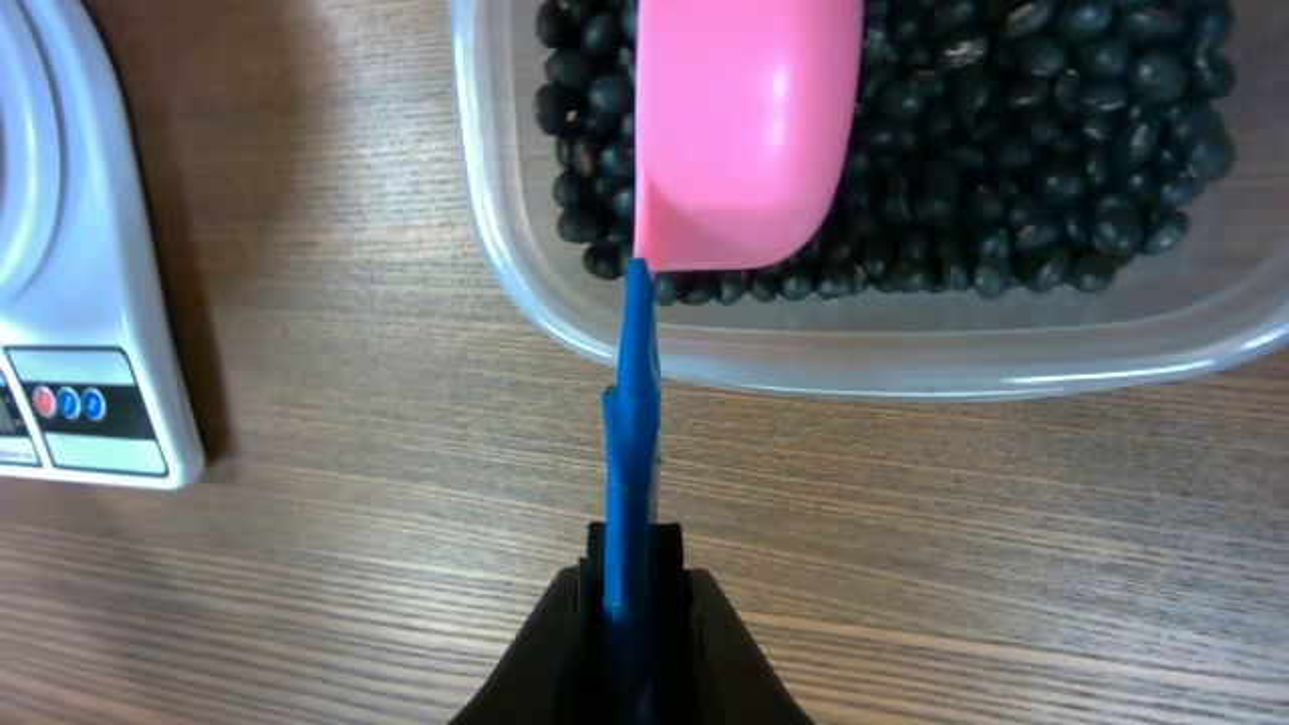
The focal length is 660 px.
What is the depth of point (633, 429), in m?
0.090
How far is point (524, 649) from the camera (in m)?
0.069
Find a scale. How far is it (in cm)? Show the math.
Location: (95, 413)
Opposite edges: (101, 43), (101, 482)
Span in pixels = 482 - 43 = 439 px
True span ≈ 17.2 cm
Distance from the camera = focal length · true span / span in pixels = 660 · 17.2 / 439 = 25.9 cm
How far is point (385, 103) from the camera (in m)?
0.215
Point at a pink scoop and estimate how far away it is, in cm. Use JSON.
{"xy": [746, 61], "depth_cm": 10.9}
